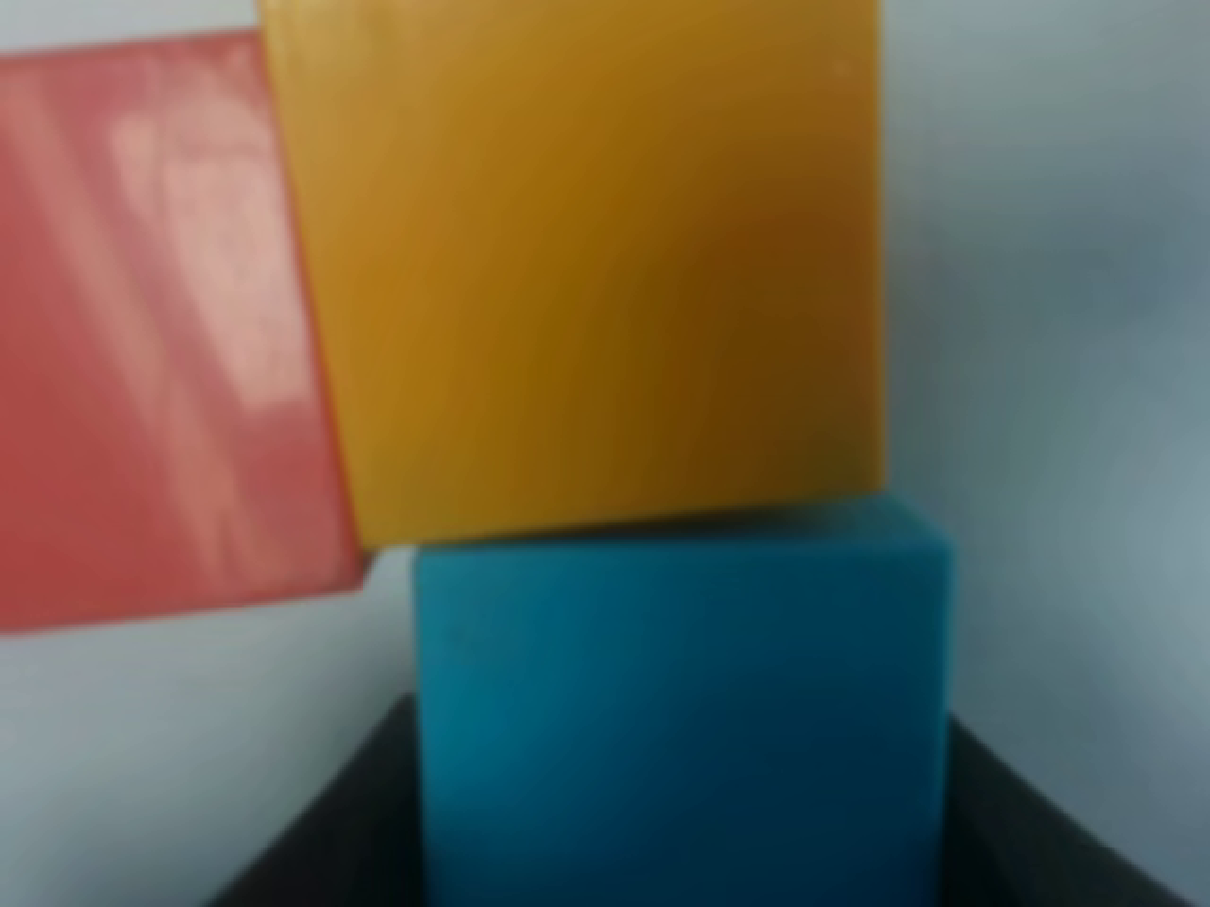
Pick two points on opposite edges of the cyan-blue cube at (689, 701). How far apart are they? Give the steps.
True span ~ 4.2 cm
Edges: (418, 701), (944, 701)
Apparent span = 944 - 418 = 526 px
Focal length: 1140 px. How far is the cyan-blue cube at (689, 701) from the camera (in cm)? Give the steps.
Distance from the camera = focal length * true span / apparent span = 1140 * 4.2 / 526 = 9.1 cm
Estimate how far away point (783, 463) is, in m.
0.086
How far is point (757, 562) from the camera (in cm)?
8.8
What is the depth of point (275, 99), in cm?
8.1
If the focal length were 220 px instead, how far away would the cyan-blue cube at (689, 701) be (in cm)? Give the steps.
Distance from the camera = focal length * true span / apparent span = 220 * 4.2 / 526 = 1.8 cm
